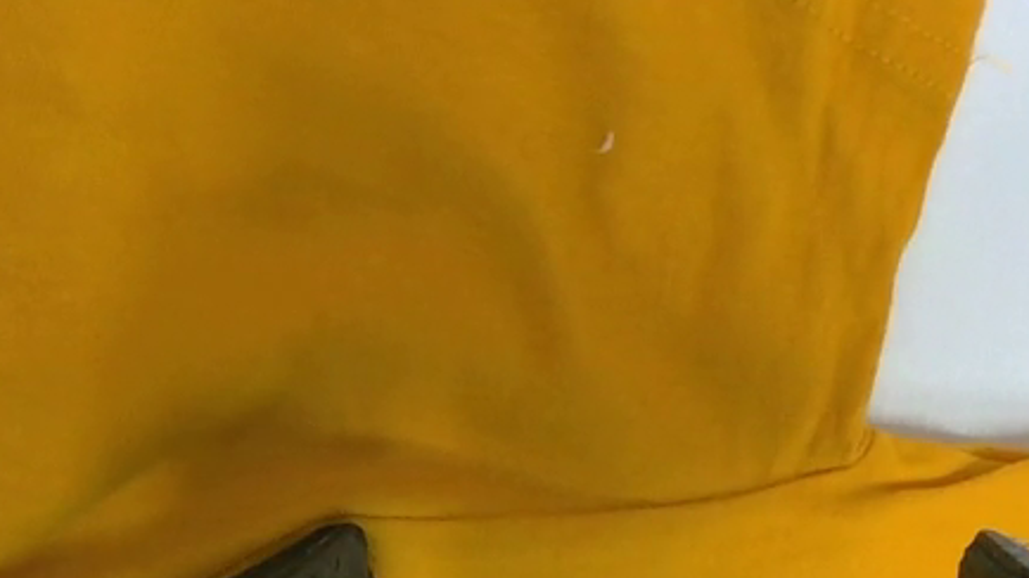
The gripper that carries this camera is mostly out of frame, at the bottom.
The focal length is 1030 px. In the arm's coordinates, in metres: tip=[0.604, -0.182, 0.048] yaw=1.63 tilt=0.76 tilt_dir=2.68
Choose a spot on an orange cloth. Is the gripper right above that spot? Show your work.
Orange cloth: at (221, 212)
Where the gripper would land: (595, 516)
Offset right in the image ≈ -0.053 m
Offset up in the image ≈ 0.049 m
Image right, in the arm's axes = (cos(yaw), sin(yaw)) = (cos(1.63), sin(1.63)) = (-0.059, 0.998)
Image up, in the arm's axes = (-sin(yaw), cos(yaw)) = (-0.998, -0.059)
Move = offset right × image right + offset up × image up = -0.053 × (-0.059, 0.998) + 0.049 × (-0.998, -0.059) = (-0.046, -0.056) m
Goal = tip + move = (0.604, -0.182) + (-0.046, -0.056) = (0.558, -0.238) m
Distance to move = √((-0.046)² + (-0.056)²) = 0.072 m
Lined up (within 0.02 m)? 0.072 ≥ 0.02, so no
